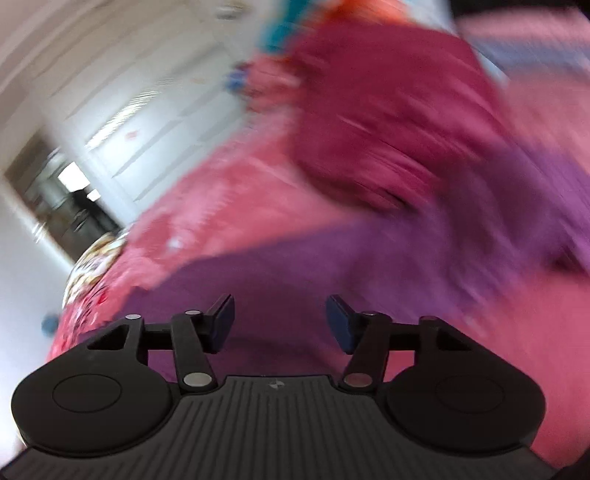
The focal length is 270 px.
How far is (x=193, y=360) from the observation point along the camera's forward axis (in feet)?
0.218

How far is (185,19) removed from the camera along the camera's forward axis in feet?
5.290

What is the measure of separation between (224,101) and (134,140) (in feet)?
2.679

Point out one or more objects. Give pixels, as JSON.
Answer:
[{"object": "jacket", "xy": [280, 265]}]

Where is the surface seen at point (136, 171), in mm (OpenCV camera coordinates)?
(-1271, -592, 1900)

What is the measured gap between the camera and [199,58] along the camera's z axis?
5.941 ft

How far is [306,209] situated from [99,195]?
8.091ft

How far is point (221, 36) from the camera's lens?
1.789m

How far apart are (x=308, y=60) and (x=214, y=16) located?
6.869 feet

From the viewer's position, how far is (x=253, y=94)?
123.3 centimetres

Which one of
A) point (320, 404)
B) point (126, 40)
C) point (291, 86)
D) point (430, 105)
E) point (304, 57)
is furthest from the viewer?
point (126, 40)

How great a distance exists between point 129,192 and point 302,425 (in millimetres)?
2365

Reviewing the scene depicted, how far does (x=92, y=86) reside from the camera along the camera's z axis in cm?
147.1

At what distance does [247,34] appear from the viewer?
1.591 metres

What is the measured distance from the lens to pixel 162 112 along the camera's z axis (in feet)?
6.031

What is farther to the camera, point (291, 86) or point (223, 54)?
point (223, 54)

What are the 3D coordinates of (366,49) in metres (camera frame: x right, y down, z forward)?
(0.096, -0.259, 0.289)

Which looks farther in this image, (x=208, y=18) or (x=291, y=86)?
(x=208, y=18)
